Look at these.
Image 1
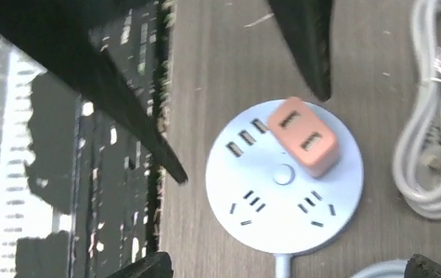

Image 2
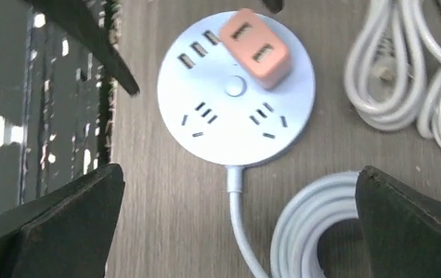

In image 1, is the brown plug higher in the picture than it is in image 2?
no
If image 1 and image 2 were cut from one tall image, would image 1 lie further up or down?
up
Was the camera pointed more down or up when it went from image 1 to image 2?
down
